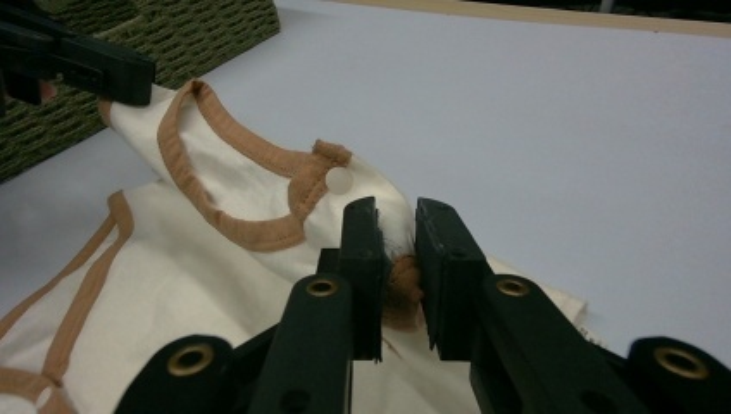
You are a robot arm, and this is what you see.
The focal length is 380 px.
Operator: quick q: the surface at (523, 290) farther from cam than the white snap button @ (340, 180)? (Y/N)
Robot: N
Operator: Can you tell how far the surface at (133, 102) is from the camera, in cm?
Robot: About 19.5 cm from the camera.
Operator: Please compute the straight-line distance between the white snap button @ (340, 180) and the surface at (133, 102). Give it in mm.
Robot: Straight line: 139 mm.
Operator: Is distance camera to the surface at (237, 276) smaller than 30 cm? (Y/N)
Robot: Y
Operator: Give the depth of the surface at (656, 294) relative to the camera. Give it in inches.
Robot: Estimated at 6.6 in.
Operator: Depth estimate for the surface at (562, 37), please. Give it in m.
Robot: Looks like 0.344 m.
